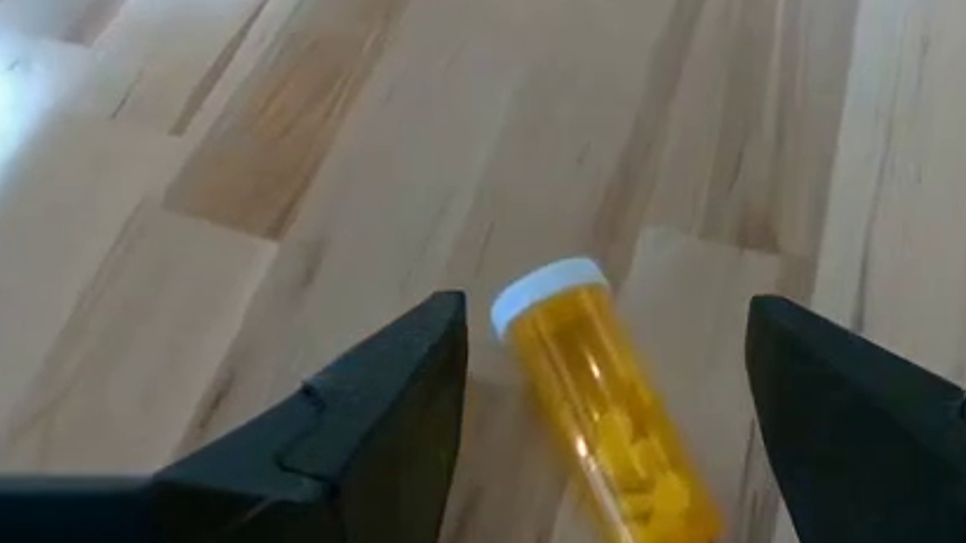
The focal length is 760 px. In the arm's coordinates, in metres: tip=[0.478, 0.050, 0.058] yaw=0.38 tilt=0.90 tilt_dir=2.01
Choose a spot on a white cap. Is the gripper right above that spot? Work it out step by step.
White cap: at (572, 273)
Going straight down, the gripper lands at: (622, 429)
Offset right in the image ≈ -0.010 m
Offset up in the image ≈ 0.030 m
Image right, in the arm's axes = (cos(yaw), sin(yaw)) = (cos(0.38), sin(0.38)) = (0.929, 0.371)
Image up, in the arm's axes = (-sin(yaw), cos(yaw)) = (-0.371, 0.929)
Move = offset right * image right + offset up * image up = -0.010 * (0.929, 0.371) + 0.030 * (-0.371, 0.929) = (-0.020, 0.024) m
Goal = tip + move = (0.478, 0.050) + (-0.020, 0.024) = (0.458, 0.074) m
Distance to move = sqrt((-0.020)^2 + 0.024^2) = 0.031 m
Lined up (within 0.02 m)? 0.031 >= 0.02, so no
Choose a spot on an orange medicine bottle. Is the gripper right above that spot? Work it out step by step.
Orange medicine bottle: at (555, 320)
Going straight down, the gripper lands at: (622, 429)
Offset right in the image ≈ -0.013 m
Offset up in the image ≈ 0.020 m
Image right, in the arm's axes = (cos(yaw), sin(yaw)) = (cos(0.38), sin(0.38)) = (0.929, 0.371)
Image up, in the arm's axes = (-sin(yaw), cos(yaw)) = (-0.371, 0.929)
Move = offset right * image right + offset up * image up = -0.013 * (0.929, 0.371) + 0.020 * (-0.371, 0.929) = (-0.019, 0.014) m
Goal = tip + move = (0.478, 0.050) + (-0.019, 0.014) = (0.459, 0.064) m
Distance to move = sqrt((-0.019)^2 + 0.014^2) = 0.024 m
Lined up (within 0.02 m)? 0.024 >= 0.02, so no
